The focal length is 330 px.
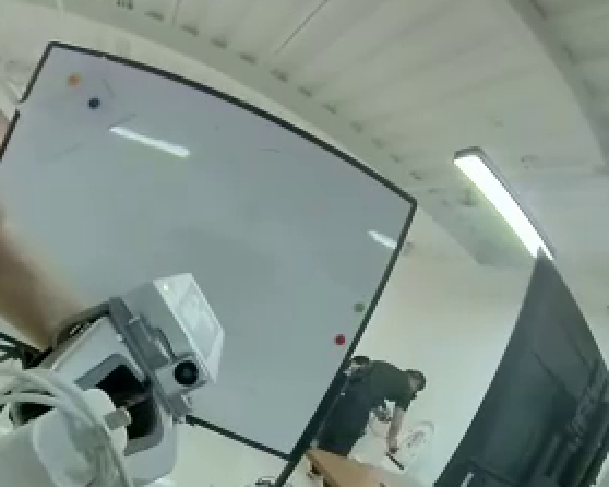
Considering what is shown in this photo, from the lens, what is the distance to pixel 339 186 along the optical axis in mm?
1030

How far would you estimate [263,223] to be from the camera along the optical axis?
93.3 cm

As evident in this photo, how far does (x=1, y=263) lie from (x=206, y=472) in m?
2.202

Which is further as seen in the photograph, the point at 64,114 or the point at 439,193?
the point at 439,193

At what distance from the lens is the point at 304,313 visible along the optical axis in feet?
3.156

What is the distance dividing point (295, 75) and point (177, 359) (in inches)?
107.99

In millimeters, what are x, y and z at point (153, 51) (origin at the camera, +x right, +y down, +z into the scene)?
(-1013, -1589, 2428)

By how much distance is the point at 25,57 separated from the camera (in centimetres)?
275.9

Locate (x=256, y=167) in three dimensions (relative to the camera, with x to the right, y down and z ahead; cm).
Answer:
(-12.1, -20.8, 94.0)

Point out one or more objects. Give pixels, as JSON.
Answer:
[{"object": "charger", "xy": [27, 437]}]

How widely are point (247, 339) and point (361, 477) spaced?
1024 millimetres

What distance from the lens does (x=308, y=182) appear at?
3.264 feet

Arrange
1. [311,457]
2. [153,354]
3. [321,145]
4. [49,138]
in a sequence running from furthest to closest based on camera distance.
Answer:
[311,457] > [321,145] > [49,138] > [153,354]

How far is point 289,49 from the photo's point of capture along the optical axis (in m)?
2.337

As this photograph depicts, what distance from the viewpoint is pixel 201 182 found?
2.884 feet

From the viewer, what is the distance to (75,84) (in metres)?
0.779

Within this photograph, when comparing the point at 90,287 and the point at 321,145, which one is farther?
the point at 321,145

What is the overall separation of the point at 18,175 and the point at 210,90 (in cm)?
58.0
